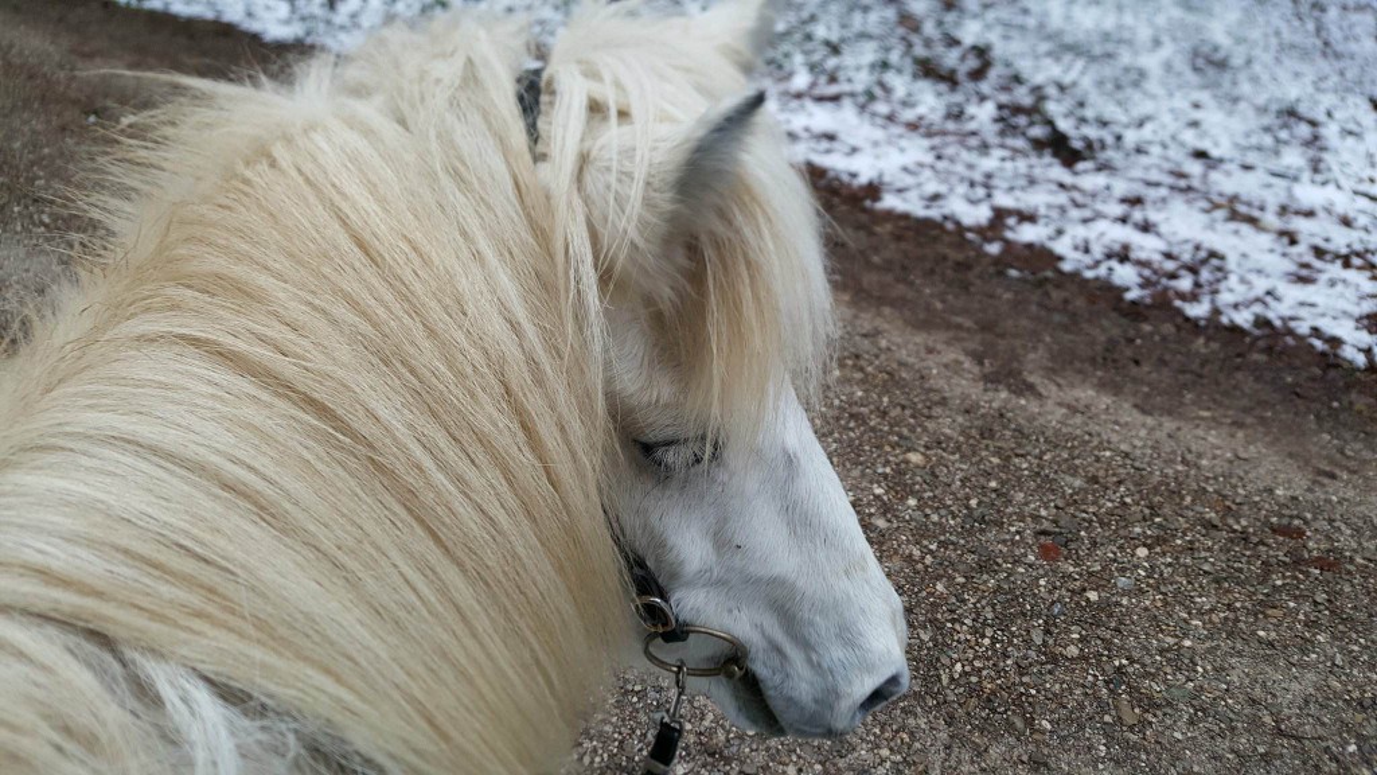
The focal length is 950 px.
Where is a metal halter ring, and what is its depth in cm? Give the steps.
Position in the image: (720, 669)
Edges: (642, 649), (745, 659)
Apparent size = √((745 - 642)² + (659 - 649)²) = 103 px
True size ≈ 7.0 cm
Depth = focal length × true size / apparent size = 950 × 7.0 / 103 = 64.6 cm
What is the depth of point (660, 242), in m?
0.509
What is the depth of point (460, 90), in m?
0.563
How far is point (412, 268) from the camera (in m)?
0.499
